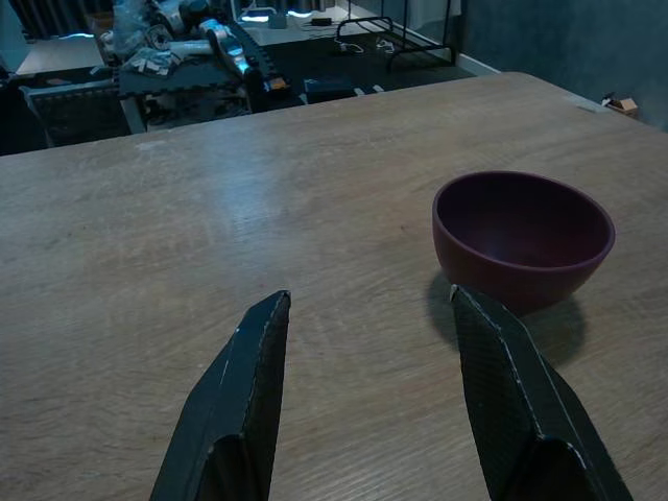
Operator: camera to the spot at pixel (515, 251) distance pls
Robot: 28.3 cm
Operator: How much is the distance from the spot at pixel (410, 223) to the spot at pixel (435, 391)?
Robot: 14.5 cm
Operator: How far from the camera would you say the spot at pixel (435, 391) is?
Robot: 22.3 cm
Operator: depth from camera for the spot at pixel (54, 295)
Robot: 28.6 cm
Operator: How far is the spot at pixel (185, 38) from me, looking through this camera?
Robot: 163.9 cm
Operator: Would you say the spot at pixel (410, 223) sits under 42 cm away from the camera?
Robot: yes
